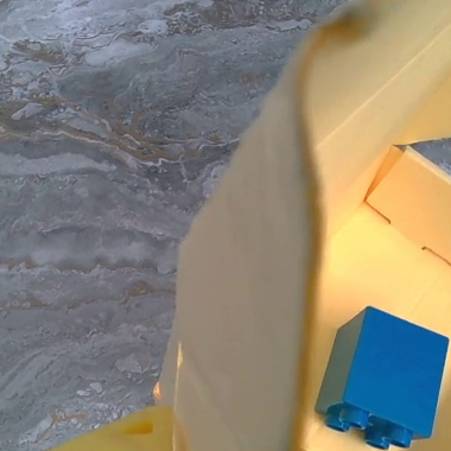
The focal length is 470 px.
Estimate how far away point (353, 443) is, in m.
0.18
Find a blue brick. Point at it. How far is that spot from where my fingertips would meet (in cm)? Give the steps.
Where the fingertips would meet: at (174, 433), depth ~ 9.3 cm
Blue brick: at (382, 378), depth ~ 16.5 cm
Forward = object depth - fingertip depth = 16.5 - 9.3 = 7.2 cm
Right of the fingertips ~ 7.5 cm
Down from the fingertips ~ 0.8 cm
Distance = sqrt(forward**2 + right**2 + down**2) = sqrt(7.2**2 + 7.5**2 + 0.8**2) = 10.4 cm
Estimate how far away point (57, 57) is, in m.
0.26
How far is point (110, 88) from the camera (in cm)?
25.4
